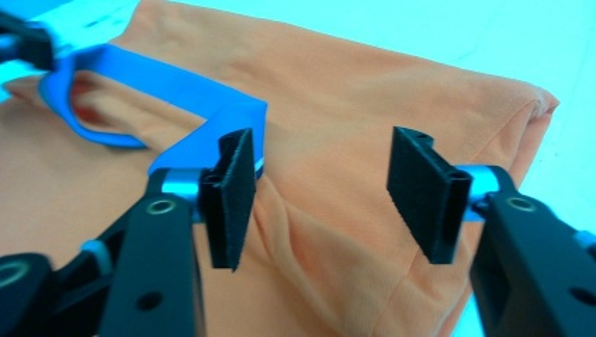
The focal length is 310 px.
how far away is the orange fabric seen at [338, 162] from the camera in this shot
Answer in centimetres. Answer: 19.2 cm
distance from camera to point [346, 291] (centimetres)? Answer: 13.7 cm
How far into the scene is point [293, 222], counting from the camera (centimetres)? Answer: 16.2 cm
Please compute the straight-line distance between point [293, 222] and the orange fabric seen at [338, 162]. Answer in centimetres. Answer: 5.2 cm
How far are point [346, 291] and point [420, 59] from each other (centimetres)? Answer: 17.7 cm
